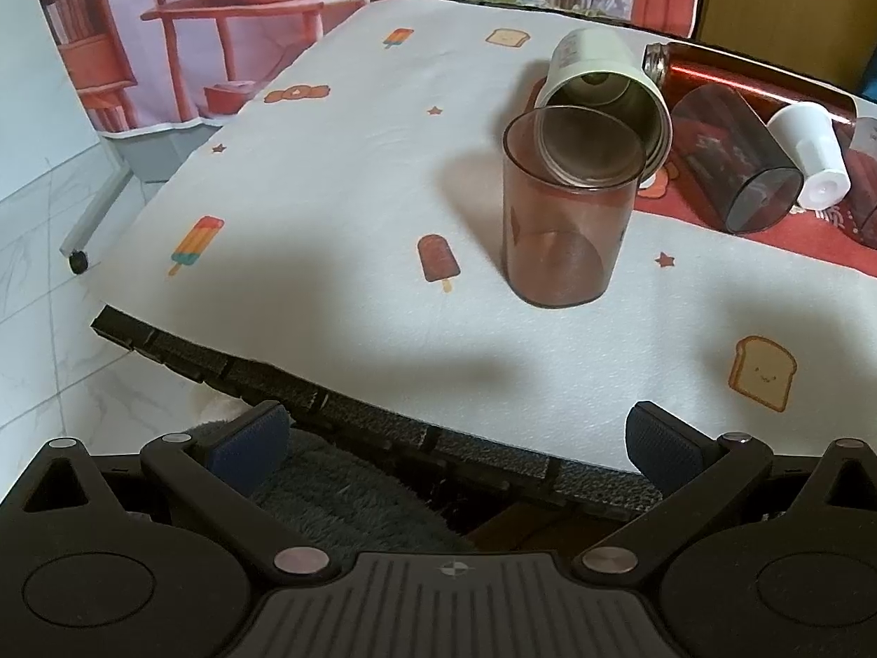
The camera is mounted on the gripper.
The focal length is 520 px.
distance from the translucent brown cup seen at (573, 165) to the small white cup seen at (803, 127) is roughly 238 millimetres
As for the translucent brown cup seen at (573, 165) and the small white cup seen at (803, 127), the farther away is the small white cup.
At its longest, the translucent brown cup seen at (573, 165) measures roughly 104 millimetres.
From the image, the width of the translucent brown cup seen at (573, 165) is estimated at 61 millimetres.
